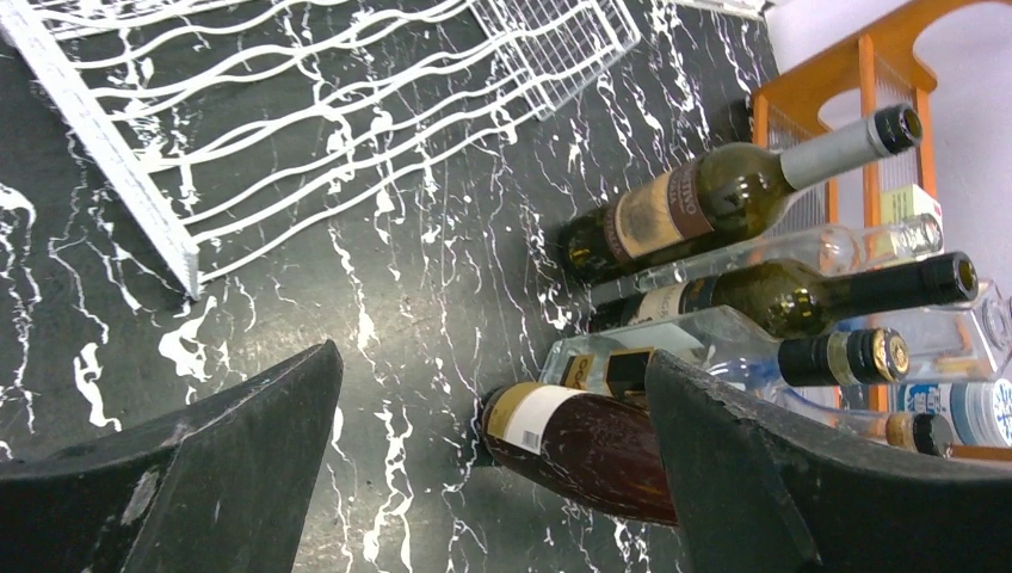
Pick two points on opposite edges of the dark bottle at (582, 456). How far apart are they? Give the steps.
True size ~ 6.9 cm
Endpoints: (569, 498), (603, 396)
Size in the image = sqrt((603 - 569)**2 + (498 - 396)**2) = 108 px
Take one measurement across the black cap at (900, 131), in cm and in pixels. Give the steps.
True size ~ 2.5 cm
Endpoints: (892, 106), (906, 149)
Size in the image = sqrt((906 - 892)**2 + (149 - 106)**2) = 45 px
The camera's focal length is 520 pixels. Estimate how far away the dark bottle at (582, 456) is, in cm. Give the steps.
Distance = focal length * true size / size in the image = 520 * 6.9 / 108 = 33.2 cm
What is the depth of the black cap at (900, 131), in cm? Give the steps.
Distance = focal length * true size / size in the image = 520 * 2.5 / 45 = 28.9 cm
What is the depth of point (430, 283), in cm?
44.6
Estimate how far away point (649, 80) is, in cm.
64.2
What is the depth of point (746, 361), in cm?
31.2
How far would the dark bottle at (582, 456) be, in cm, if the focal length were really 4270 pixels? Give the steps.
Distance = focal length * true size / size in the image = 4270 * 6.9 / 108 = 272.8 cm
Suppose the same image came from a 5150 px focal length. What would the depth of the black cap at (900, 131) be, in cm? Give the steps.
Distance = focal length * true size / size in the image = 5150 * 2.5 / 45 = 286.1 cm
